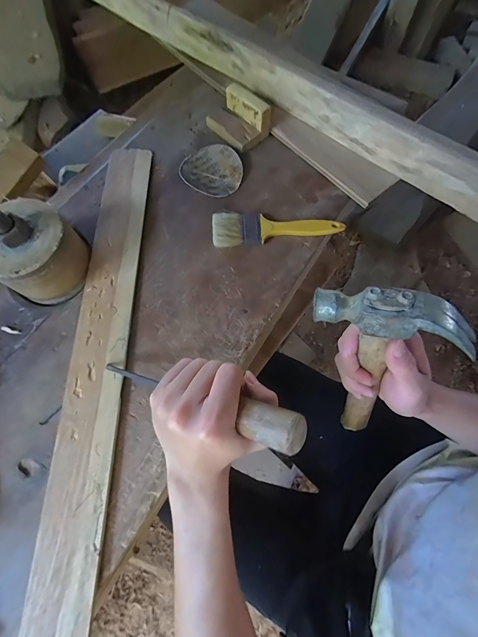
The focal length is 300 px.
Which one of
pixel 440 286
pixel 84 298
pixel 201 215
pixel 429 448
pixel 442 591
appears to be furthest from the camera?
pixel 440 286

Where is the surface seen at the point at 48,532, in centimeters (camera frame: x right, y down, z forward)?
(-18.7, 21.0, 29.6)

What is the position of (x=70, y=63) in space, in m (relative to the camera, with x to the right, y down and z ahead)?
(-0.827, -1.250, 1.479)

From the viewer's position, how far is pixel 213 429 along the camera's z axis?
0.691 feet

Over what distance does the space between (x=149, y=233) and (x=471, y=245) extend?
1248mm

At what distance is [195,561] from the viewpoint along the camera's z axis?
0.840 feet

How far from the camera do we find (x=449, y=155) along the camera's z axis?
0.376m

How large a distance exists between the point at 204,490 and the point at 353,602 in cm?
27.5

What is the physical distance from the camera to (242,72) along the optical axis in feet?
1.552

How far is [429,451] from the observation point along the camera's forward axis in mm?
465

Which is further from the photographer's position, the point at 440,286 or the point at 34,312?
the point at 440,286

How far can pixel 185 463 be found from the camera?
0.258 metres

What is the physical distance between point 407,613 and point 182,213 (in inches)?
19.66

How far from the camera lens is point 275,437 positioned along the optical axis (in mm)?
211

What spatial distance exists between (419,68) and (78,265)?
184.1cm

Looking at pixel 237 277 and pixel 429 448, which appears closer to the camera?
pixel 237 277

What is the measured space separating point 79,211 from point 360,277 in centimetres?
104.7

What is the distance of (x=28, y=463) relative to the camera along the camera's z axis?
32.6cm

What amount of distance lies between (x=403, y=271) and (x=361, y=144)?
34.41 inches

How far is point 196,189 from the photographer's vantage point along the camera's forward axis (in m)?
0.423

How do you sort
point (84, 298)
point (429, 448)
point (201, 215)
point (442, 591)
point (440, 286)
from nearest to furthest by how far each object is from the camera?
point (442, 591)
point (84, 298)
point (201, 215)
point (429, 448)
point (440, 286)

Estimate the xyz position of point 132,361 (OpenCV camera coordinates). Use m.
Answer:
(-0.127, 0.051, 0.360)

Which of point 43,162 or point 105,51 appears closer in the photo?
point 43,162
